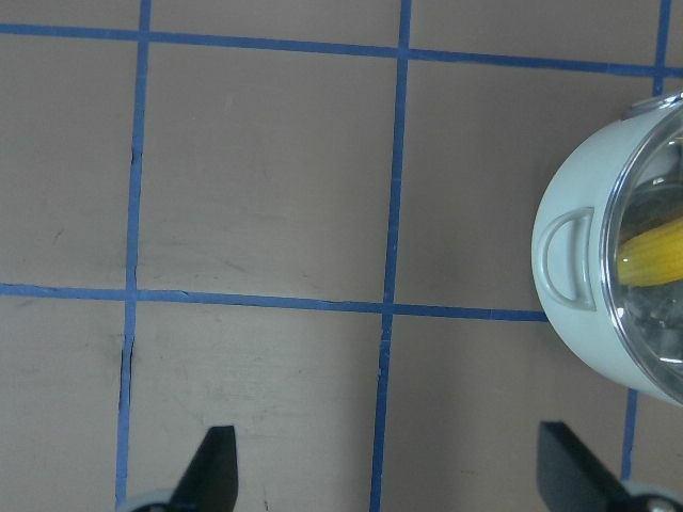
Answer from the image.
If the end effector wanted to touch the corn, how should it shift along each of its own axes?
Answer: 0.23 meters right; 0.03 meters up; 0.23 meters forward
